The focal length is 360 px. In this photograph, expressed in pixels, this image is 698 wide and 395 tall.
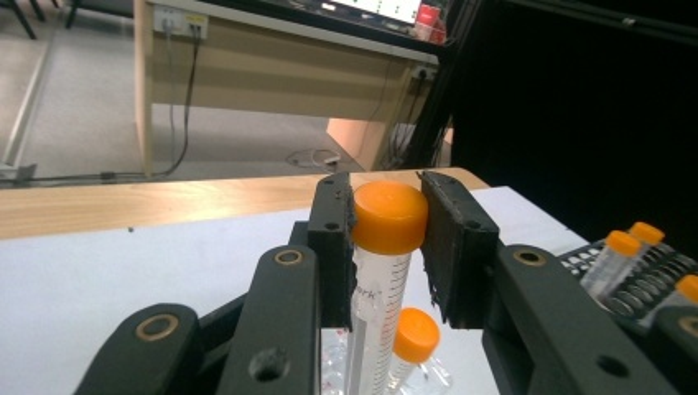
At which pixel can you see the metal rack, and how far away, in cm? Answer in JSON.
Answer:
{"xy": [632, 280], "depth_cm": 33.7}

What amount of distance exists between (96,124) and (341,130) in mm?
1330

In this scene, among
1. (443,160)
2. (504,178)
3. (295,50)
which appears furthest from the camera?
(443,160)

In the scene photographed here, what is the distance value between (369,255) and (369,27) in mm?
1501

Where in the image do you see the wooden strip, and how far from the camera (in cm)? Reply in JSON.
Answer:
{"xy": [163, 201], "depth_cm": 38.6}

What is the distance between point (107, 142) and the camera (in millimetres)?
1647

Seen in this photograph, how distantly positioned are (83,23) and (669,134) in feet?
13.290

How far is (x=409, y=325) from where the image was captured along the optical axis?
0.493ft

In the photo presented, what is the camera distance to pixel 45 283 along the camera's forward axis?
24.9 centimetres

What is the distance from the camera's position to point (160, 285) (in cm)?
27.5

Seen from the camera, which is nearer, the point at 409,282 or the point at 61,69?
the point at 409,282

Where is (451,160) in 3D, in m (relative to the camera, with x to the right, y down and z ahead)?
(0.459, -0.164, 1.587)

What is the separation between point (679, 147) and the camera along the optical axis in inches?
34.64

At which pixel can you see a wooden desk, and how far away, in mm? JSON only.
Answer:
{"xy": [270, 61], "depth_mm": 1457}

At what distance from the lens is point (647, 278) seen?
34.9 centimetres

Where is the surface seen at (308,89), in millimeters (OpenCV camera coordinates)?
(-178, -483, 1602)

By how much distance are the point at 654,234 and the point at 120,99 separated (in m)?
2.425

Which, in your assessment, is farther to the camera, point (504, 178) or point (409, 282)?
point (504, 178)

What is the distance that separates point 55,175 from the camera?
1.351 meters

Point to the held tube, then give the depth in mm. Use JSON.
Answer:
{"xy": [387, 216], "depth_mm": 97}

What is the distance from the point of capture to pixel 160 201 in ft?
1.262
